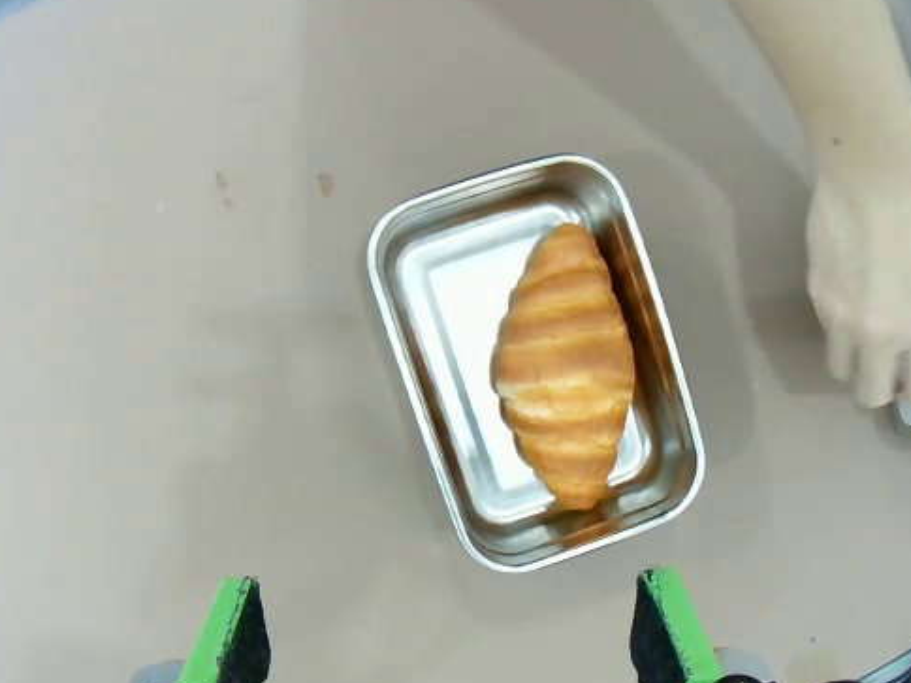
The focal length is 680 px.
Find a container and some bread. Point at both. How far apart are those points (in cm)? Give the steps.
Container: pixel (450, 251), depth ≈ 35.6 cm
Bread: pixel (563, 373), depth ≈ 32.2 cm
Difference across the image ≈ 8.5 cm
Depth difference = 35.6 − 32.2 = 3.4 cm
Straight-line distance = √(difference across the image² + depth difference²) = √(8.5² + 3.4²) = 9.2 cm
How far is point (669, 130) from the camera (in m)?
0.352
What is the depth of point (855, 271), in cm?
26.2
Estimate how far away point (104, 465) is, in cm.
36.6
